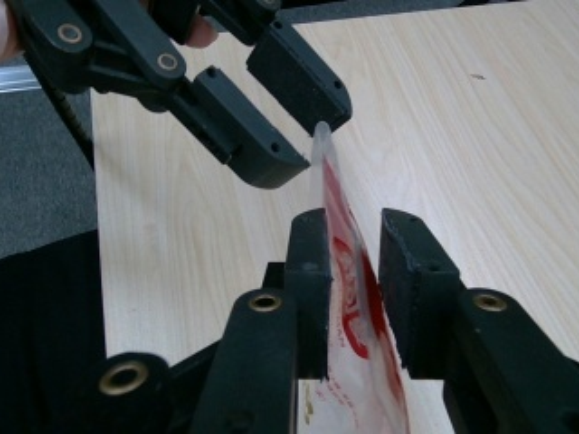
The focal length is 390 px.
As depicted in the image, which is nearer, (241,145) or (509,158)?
(241,145)

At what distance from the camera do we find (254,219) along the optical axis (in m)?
0.315

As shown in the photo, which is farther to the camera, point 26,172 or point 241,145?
point 26,172

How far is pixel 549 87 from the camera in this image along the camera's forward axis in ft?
1.298

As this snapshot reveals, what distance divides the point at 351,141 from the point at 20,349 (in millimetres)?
323

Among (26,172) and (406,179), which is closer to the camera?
(406,179)

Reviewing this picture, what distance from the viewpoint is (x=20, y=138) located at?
107.3cm

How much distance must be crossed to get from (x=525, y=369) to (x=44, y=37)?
0.398 feet

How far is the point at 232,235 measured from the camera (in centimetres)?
30.8

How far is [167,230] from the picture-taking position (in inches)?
12.14

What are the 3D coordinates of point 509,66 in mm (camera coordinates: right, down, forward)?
(239, -164, 408)

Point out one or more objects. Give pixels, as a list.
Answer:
- bag [337, 185]

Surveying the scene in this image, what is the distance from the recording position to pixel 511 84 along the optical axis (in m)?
0.395

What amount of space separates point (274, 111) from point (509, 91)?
0.246 metres

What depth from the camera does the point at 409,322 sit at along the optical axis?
76 mm

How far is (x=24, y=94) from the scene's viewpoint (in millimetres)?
1138

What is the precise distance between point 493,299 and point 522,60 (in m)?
0.449

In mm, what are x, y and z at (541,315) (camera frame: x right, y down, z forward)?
(194, 76, 287)
